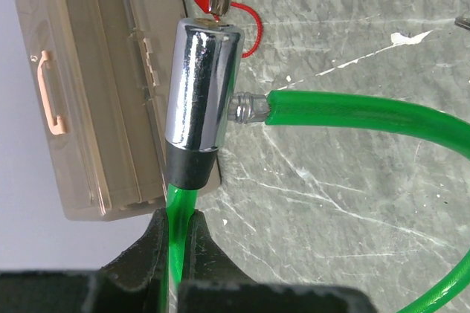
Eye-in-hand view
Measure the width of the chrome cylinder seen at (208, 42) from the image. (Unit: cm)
The real-world width of the chrome cylinder seen at (208, 42) is close to 2.0 centimetres.
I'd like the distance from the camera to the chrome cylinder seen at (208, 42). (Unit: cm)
The chrome cylinder seen at (208, 42) appears at a camera distance of 9.2 centimetres.
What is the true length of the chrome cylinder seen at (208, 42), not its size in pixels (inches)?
The physical length of the chrome cylinder seen at (208, 42) comes to roughly 1.6 inches.
